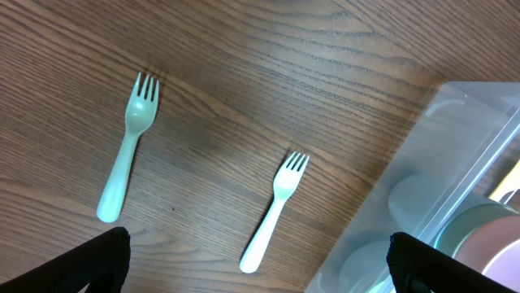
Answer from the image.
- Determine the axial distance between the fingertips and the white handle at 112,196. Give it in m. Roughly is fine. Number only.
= 0.14
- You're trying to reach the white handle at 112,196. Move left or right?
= left
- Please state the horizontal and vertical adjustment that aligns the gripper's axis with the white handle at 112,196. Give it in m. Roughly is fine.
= left 0.15, down 0.09
